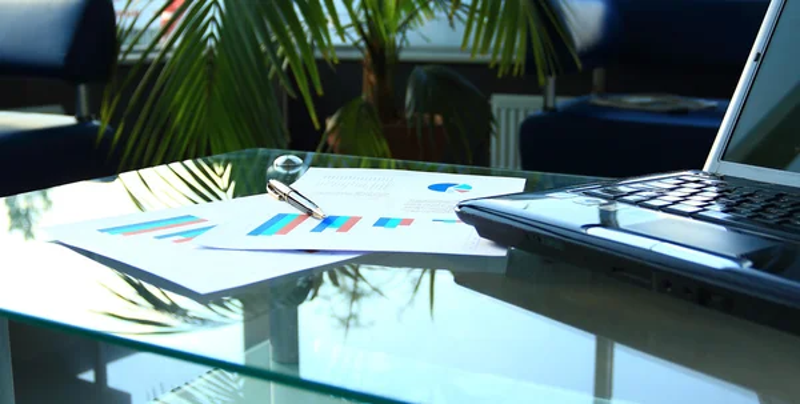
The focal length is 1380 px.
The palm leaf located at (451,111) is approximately 0.6 feet in width.
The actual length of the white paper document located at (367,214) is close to 1.0 feet.
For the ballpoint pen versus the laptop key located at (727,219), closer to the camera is the laptop key.
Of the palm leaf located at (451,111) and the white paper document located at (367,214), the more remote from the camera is the palm leaf.
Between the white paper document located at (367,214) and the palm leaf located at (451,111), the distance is 5.7 feet.
